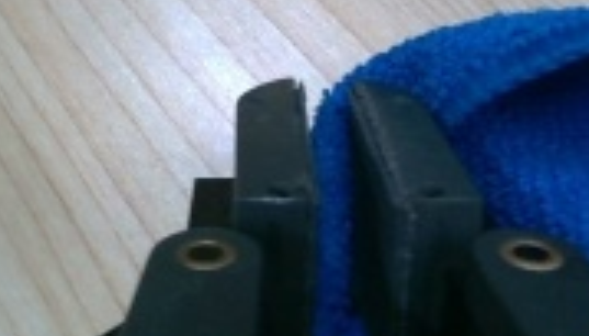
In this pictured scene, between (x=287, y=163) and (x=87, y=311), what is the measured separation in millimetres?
63

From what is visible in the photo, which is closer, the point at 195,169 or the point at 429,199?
the point at 429,199

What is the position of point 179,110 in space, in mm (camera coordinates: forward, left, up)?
(138, 22, 11)

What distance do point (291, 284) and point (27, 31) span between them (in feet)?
0.323

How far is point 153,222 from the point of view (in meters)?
0.130

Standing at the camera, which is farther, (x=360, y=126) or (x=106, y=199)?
(x=106, y=199)

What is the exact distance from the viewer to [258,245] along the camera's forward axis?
71 millimetres

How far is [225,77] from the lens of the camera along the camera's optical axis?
14.0 centimetres

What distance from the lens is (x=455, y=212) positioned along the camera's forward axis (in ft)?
0.238

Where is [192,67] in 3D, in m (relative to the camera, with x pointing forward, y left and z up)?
(0.141, 0.020, 0.020)

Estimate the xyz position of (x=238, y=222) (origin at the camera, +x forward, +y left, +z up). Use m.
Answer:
(0.075, 0.006, -0.006)

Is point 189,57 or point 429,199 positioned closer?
point 429,199

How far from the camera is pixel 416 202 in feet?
0.236

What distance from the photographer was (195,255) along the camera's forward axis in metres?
0.071

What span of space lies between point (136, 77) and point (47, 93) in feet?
0.060

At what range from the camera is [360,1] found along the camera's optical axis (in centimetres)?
14.5

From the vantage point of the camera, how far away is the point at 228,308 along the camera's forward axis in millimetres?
63

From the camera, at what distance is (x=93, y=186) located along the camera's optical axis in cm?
13.3

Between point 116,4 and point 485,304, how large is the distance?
0.109 meters

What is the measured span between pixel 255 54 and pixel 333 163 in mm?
55

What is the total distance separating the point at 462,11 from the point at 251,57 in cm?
4.3
